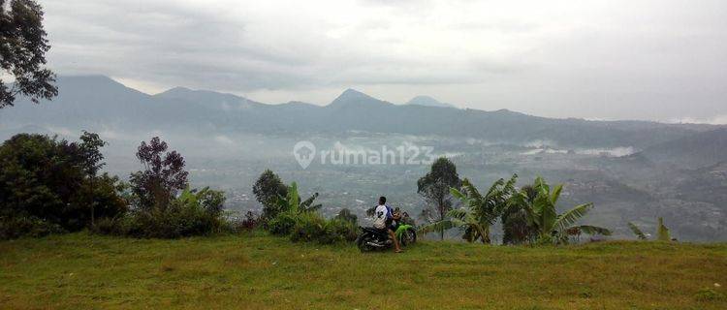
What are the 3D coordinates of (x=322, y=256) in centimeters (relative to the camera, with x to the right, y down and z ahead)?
(-85, 209, 999)

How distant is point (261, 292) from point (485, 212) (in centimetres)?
834

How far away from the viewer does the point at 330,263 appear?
30.9 ft

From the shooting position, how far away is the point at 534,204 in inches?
516

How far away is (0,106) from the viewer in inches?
448

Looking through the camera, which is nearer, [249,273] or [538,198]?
[249,273]

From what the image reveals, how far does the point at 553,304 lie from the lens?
6.62 m

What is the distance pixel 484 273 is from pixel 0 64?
1135 cm

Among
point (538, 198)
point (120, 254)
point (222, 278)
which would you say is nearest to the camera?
point (222, 278)

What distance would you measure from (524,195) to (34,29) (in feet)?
41.9

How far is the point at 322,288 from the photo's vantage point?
25.6ft

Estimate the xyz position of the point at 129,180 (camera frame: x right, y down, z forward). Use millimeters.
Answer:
(-8394, 921, 17391)

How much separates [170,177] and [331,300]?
417 inches

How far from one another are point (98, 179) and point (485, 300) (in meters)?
11.2

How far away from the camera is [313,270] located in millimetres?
8875

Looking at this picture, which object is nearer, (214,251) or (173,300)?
(173,300)

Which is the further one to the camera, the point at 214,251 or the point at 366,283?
the point at 214,251

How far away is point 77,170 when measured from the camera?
12875mm

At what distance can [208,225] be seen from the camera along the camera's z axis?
12.3 meters

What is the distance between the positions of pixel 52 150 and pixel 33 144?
459mm

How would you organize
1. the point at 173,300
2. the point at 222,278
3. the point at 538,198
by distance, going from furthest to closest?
the point at 538,198
the point at 222,278
the point at 173,300

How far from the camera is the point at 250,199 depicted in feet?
230

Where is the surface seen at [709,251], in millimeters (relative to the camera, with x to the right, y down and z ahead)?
(7220, 2015, 10133)
